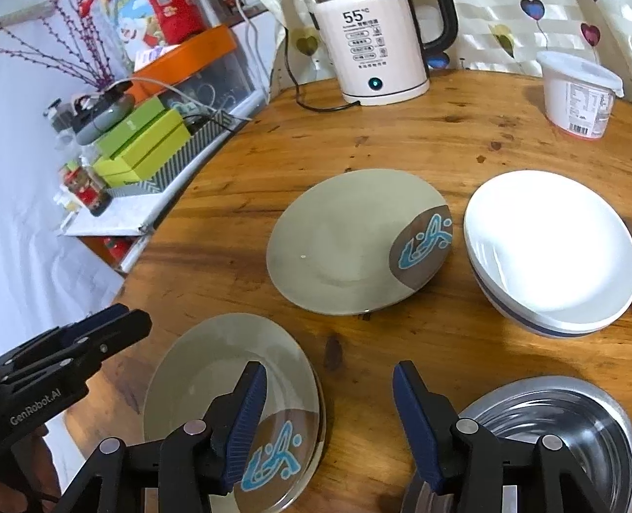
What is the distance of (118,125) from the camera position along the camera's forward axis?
0.442 metres

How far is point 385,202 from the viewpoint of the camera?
0.247 metres

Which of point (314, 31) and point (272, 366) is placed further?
point (314, 31)

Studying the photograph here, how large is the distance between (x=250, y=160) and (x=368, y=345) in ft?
1.073

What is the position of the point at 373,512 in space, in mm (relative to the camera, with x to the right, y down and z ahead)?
(31, 141, 120)

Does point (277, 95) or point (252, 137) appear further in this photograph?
point (277, 95)

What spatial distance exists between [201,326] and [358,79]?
383mm

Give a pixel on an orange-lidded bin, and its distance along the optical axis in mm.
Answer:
(191, 63), 497 mm

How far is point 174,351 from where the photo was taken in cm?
21.2

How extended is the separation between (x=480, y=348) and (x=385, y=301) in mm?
68

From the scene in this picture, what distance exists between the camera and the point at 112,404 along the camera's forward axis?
0.234 m

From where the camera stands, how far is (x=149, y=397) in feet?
0.635

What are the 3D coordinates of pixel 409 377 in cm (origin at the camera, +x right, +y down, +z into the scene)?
(3.3, 4.2, 9.5)

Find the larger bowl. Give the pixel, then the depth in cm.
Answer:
[553, 251], 14.5 cm

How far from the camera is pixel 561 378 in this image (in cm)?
9.7

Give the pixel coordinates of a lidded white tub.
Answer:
(578, 92)

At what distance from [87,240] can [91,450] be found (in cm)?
92.6

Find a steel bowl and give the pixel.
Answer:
[594, 440]

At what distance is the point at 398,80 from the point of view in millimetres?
367

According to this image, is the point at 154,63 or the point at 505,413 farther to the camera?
the point at 154,63

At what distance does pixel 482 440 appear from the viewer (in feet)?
0.192
